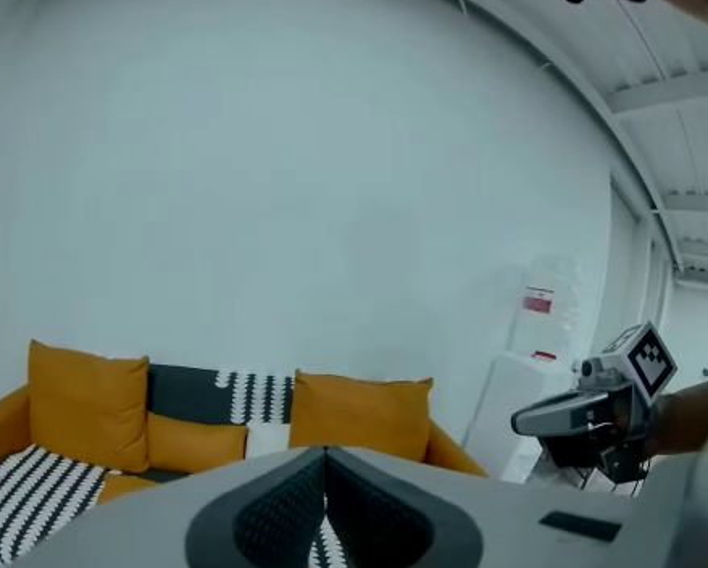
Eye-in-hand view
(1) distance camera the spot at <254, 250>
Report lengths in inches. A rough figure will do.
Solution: 31 in.
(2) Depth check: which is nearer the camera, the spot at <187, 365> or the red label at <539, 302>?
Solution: The spot at <187, 365> is closer to the camera.
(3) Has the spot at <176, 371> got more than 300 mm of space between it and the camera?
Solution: yes
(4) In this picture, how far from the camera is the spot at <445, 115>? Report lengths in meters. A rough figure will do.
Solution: Approximately 0.99 m.
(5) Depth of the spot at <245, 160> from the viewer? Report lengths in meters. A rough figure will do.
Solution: It's 0.76 m away.
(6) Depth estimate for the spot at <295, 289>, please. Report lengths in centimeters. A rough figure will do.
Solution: Close to 83 cm.
